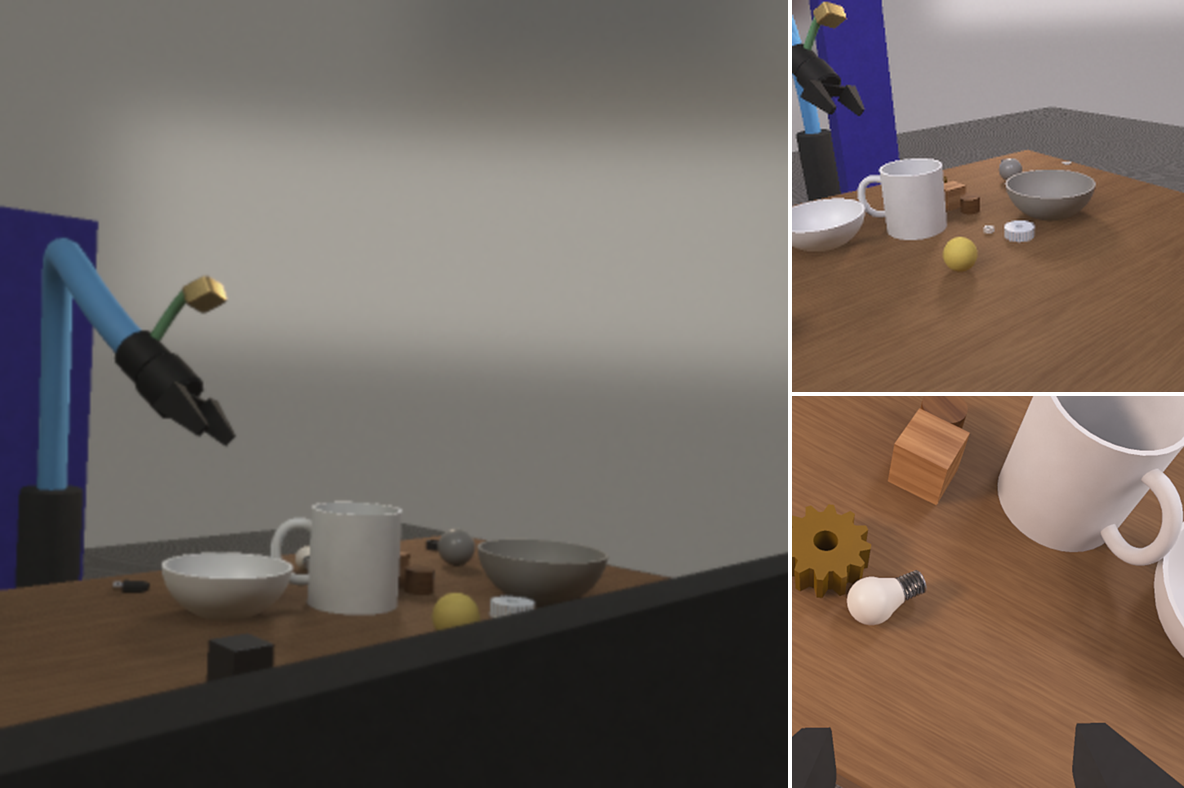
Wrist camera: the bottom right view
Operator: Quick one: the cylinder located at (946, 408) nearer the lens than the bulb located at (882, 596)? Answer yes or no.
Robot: no
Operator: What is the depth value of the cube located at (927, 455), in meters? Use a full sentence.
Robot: The range from the camera to the cube located at (927, 455) is 0.329 m.
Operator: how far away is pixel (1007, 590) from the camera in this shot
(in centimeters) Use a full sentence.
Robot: From where the picture was taken, pixel (1007, 590) is about 34.1 cm away.
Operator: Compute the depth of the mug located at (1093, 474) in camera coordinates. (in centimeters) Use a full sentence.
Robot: Along the camera's viewing axis, the mug located at (1093, 474) is 30.5 cm out.
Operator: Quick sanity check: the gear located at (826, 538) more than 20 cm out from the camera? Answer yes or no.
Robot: yes
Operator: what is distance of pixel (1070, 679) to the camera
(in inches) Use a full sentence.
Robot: Seen from the camera, pixel (1070, 679) lies at a depth of 12.8 in.
